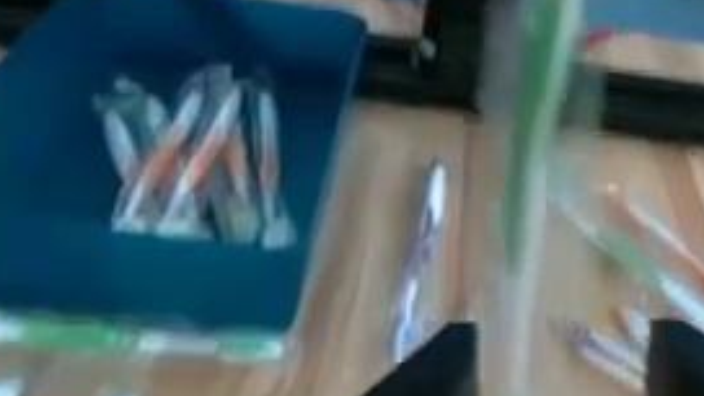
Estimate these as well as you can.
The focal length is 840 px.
(1) Tell me how far into the scene the spot at pixel 32,177 sits, measured from the camera. Answer in m.
Solution: 0.513
(2) Would you say the spot at pixel 317,353 sits under 0.94 meters away from the camera?
Solution: Yes
(3) For the log: distance between the spot at pixel 436,179 and the spot at pixel 317,353? Answer in m.
Solution: 0.158
(4) What is the distance between the camera and the spot at pixel 436,179? Answer in m.
Solution: 0.531
(5) Find the distance between the spot at pixel 405,231 and the spot at pixel 441,260. Answer in m.
Solution: 0.030
(6) Depth estimate for the spot at pixel 254,337, please. Answer in m.
Solution: 0.417
(7) Give me the depth of the spot at pixel 405,231. Answer in m.
Solution: 0.498
